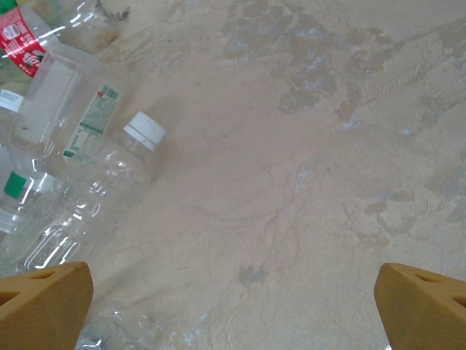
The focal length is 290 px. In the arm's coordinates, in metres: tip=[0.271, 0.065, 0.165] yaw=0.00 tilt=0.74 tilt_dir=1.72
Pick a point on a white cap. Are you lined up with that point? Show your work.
White cap: at (141, 127)
Where the gripper would land if lowered vertically: (258, 261)
Error right in the picture ≈ -0.090 m
Error up in the picture ≈ 0.104 m
Picture right, in the arm's axes = (cos(yaw), sin(yaw)) = (cos(0.00), sin(0.00)) = (1.000, 0.000)
Picture up, in the arm's axes = (-sin(yaw), cos(yaw)) = (0.000, 1.000)
Move = error right * picture right + error up * picture up = -0.090 * (1.000, 0.000) + 0.104 * (0.000, 1.000) = (-0.090, 0.104) m
New position = tip + move = (0.271, 0.065) + (-0.090, 0.104) = (0.181, 0.169) m
Distance to move = sqrt((-0.090)^2 + 0.104^2) = 0.138 m
Lined up (within 0.02 m)? 0.138 >= 0.02, so no
